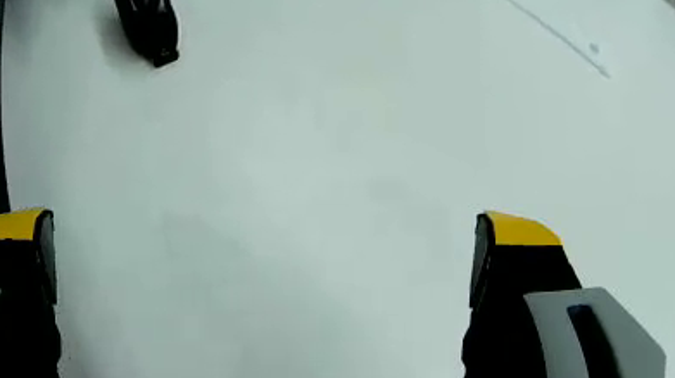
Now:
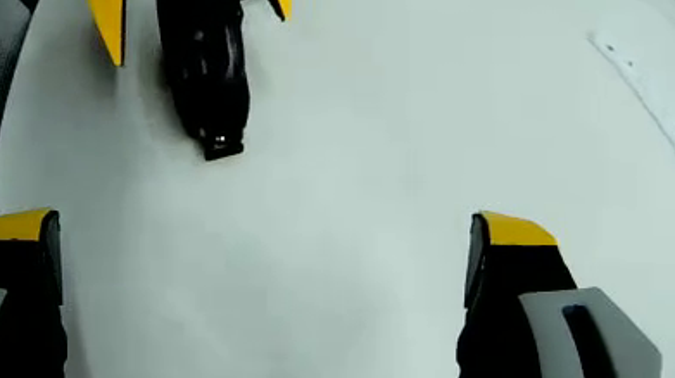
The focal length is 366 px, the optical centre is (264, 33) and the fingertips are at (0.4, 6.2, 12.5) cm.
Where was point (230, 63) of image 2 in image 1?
out of view
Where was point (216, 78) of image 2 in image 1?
[153, 8]
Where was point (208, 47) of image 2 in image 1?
out of view
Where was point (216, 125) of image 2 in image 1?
[158, 42]
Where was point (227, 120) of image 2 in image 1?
[165, 37]
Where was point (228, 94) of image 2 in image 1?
[162, 19]
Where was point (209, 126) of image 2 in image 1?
[154, 45]
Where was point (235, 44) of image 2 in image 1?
out of view
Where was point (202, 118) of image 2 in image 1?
[149, 39]
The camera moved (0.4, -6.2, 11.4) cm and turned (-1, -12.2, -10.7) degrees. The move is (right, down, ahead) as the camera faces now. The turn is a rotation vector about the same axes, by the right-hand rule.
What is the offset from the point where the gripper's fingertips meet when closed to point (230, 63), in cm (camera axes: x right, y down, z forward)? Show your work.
Same point in image 1: out of view, so can't triangulate
Estimated depth ≈ 19.7 cm
Right of the camera = (x − centre x) × depth / focal length = (230 − 264) × 19.7 / 366 = -1.8 cm
Down from the camera = (y − centre y) × depth / focal length = (63 − 33) × 19.7 / 366 = 1.6 cm
From the fingertips = (right, down, depth) − fingertips = (-1.8, 1.6, 19.7) − (0.4, 6.2, 12.5) = (-2.2, -4.6, 7.2) cm
Between the fingers? no
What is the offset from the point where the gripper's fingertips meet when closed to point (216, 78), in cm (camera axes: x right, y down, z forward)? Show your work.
Same point in image 1: (153, 8)
Lens distortion: small
Corrected for the turn = (153, 8) rotated by (1, 12.2, 10.7) degrees = (240, -10)
Shift in y = -10 − 78 = -88 px
Pixels from centre = -10 − 33 = -43 px
Depth = (focal length × move down − pixels from centre × move ahead) / shift = (366 × (-6.2) − (-43) × 11.4) / (-88) = (-2269.2 − (-490.2)) / (-88) = -1779 / (-88) = 20.2 cm
Right of the camera = (x − centre x) × depth / focal length = (216 − 264) × 20.2 / 366 = -2.6 cm
Down from the camera = (y − centre y) × depth / focal length = (78 − 33) × 20.2 / 366 = 2.5 cm
From the fingertips = (right, down, depth) − fingertips = (-2.6, 2.5, 20.2) − (0.4, 6.2, 12.5) = (-3.0, -3.7, 7.7) cm
Between the fingers? no
